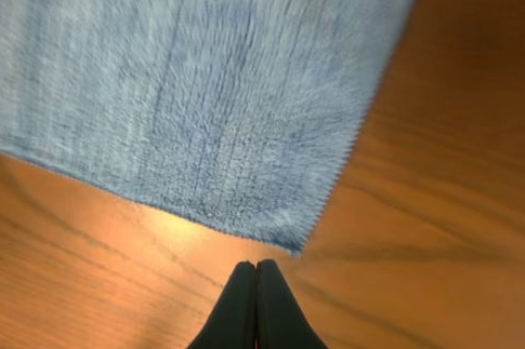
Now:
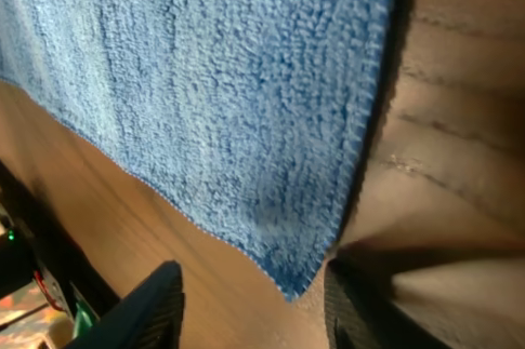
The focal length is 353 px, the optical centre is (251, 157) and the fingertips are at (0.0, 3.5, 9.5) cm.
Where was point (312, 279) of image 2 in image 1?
[305, 243]
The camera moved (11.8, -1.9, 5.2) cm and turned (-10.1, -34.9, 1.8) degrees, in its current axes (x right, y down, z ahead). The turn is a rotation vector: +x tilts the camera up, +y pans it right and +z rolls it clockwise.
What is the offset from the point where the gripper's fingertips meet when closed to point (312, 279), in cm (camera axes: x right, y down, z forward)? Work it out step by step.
In image 1: (305, 243)
Lens distortion: small
Corrected for the turn = (305, 243) rotated by (10.1, 34.9, -1.8) degrees = (583, 189)
Parallax in x = 583 - 312 = 271 px
Pixels from centre = 583 - 251 = 332 px
Depth = (focal length × move right - pixels from centre × move ahead) / parallax = (353 × 11.8 - 332 × 5.2) / 271 = (4165.4 - 1726.4) / 271 = 2439 / 271 = 9.0 cm
Right of the camera = (x - centre x) × depth / focal length = (312 - 251) × 9.0 / 353 = 1.6 cm
Down from the camera = (y - centre y) × depth / focal length = (279 - 157) × 9.0 / 353 = 3.1 cm
From the fingertips = (right, down, depth) - fingertips = (1.6, 3.1, 9.0) - (0.0, 3.5, 9.5) = (1.6, -0.4, -0.5) cm
If I closed now, would that point be between the fingertips? yes
